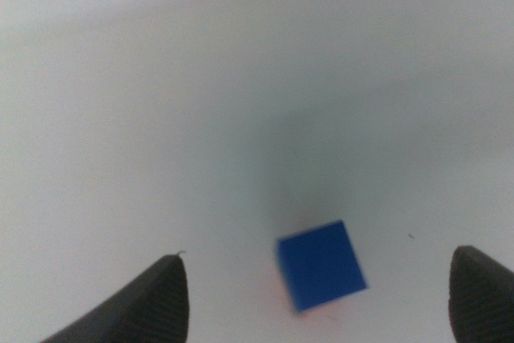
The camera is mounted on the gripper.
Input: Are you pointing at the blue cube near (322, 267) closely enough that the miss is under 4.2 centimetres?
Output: no
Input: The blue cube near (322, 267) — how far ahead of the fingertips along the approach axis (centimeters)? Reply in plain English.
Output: Something like 15.1 centimetres.
